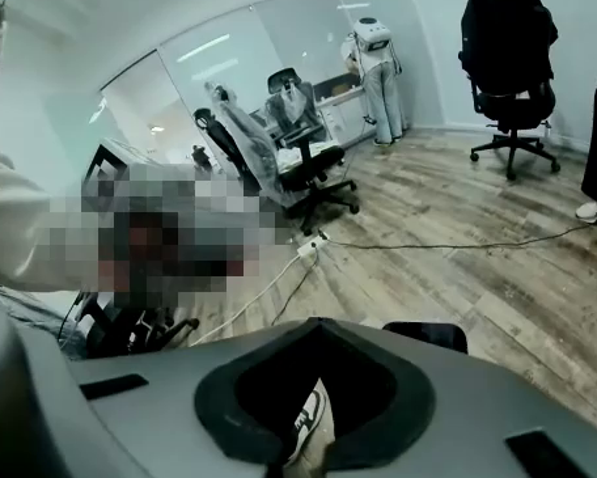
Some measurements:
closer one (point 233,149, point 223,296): point 223,296
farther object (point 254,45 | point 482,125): point 254,45
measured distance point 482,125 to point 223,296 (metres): 2.83
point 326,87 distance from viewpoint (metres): 2.12
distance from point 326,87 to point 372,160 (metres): 1.25
